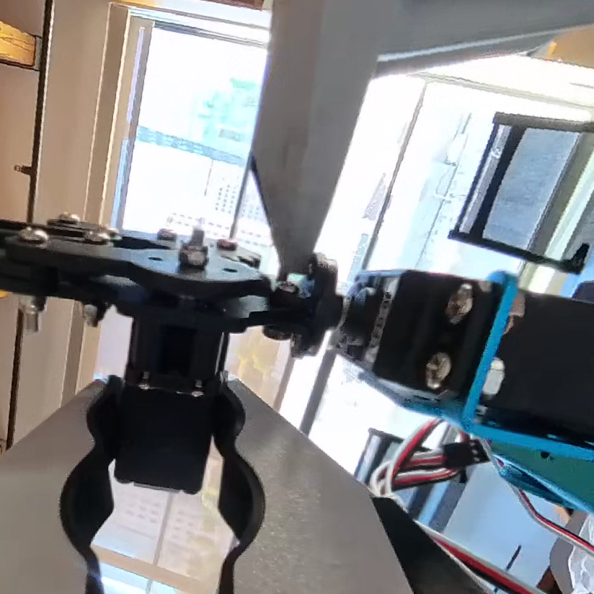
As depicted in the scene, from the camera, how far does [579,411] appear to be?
0.364 feet

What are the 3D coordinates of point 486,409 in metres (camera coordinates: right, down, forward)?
(0.031, 0.021, 0.108)

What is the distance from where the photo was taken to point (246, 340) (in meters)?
3.755

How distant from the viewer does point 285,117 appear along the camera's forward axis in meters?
0.115

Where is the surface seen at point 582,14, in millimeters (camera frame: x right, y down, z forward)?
(43, -42, 119)

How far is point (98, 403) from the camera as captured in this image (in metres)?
0.111

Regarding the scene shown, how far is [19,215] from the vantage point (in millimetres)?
3364

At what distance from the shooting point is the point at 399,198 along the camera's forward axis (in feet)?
11.903

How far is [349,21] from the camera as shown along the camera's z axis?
105 mm

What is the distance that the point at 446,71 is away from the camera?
3372 mm

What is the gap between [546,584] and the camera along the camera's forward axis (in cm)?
123.7
